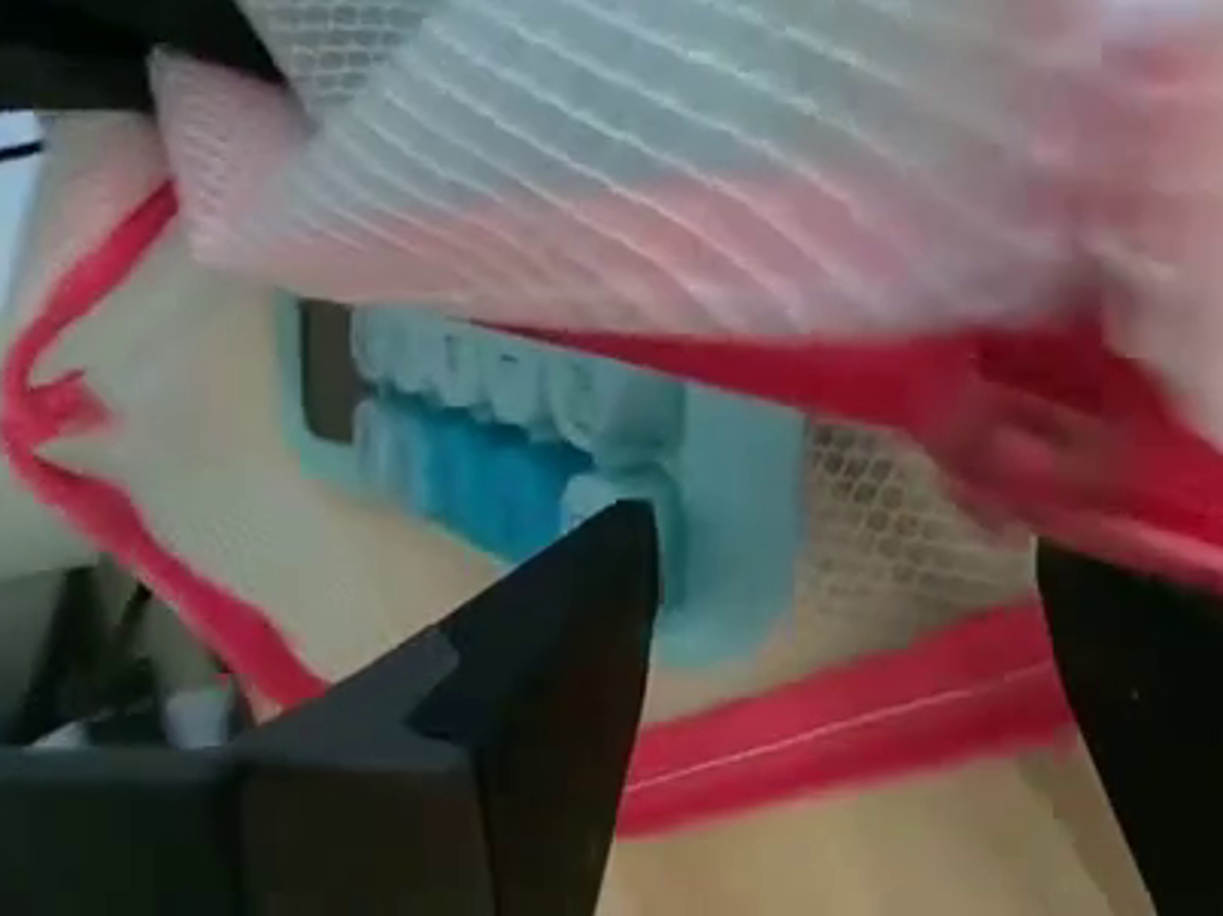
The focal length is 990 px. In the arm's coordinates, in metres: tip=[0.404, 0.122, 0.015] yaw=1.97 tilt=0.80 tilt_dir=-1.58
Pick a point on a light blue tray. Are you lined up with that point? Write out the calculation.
Light blue tray: pixel (514, 432)
Going straight down, the gripper lands at: (973, 509)
Gap right in the image ≈ -0.066 m
Gap up in the image ≈ 0.006 m
Image right, in the arm's axes = (cos(yaw), sin(yaw)) = (cos(1.97), sin(1.97)) = (-0.389, 0.921)
Image up, in the arm's axes = (-sin(yaw), cos(yaw)) = (-0.921, -0.389)
Move = gap right × image right + gap up × image up = -0.066 × (-0.389, 0.921) + 0.006 × (-0.921, -0.389) = (0.020, -0.063) m
New position = tip + move = (0.404, 0.122) + (0.020, -0.063) = (0.424, 0.059) m
Length of the move = √(0.020² + (-0.063)²) = 0.066 m
Lined up (within 0.02 m)? 0.066 ≥ 0.02, so no
